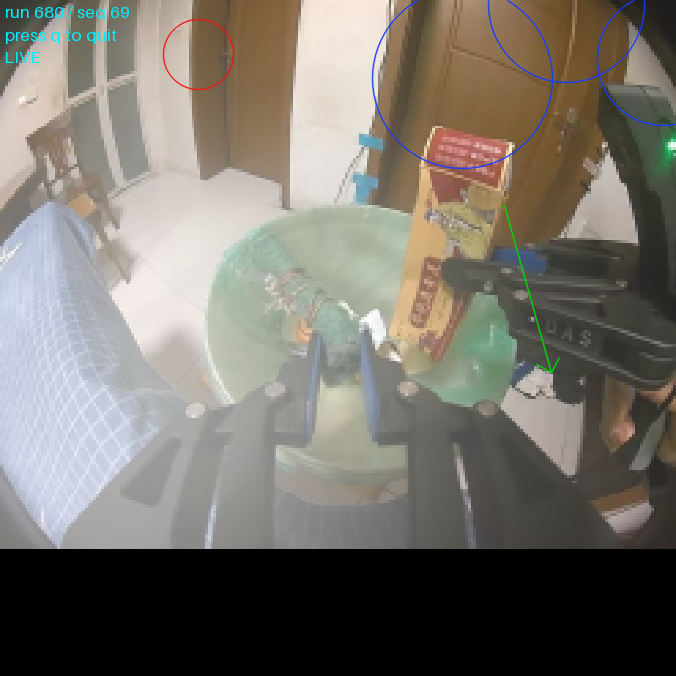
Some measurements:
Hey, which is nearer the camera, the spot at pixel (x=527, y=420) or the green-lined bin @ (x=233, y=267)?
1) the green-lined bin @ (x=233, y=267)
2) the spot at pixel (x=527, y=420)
1)
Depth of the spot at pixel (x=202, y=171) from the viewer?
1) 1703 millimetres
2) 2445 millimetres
1)
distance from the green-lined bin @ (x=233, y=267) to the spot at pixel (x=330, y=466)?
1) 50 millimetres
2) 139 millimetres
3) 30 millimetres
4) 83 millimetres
2)
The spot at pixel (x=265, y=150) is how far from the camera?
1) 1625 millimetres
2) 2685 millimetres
1)
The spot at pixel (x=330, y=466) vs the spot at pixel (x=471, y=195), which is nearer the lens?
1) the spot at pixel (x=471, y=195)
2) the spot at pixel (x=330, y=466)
2)
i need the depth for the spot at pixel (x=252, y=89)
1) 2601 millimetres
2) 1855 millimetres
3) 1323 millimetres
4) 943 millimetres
3)
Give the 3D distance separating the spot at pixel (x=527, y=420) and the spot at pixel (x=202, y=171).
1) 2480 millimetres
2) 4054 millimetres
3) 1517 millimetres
1)
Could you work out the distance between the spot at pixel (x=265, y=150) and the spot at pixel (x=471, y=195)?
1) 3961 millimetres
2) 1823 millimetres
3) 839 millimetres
2)
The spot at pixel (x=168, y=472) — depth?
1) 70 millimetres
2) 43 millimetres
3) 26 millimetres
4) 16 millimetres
2)
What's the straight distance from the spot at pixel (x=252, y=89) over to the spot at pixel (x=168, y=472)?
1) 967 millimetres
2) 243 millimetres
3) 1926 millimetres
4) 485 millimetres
3)
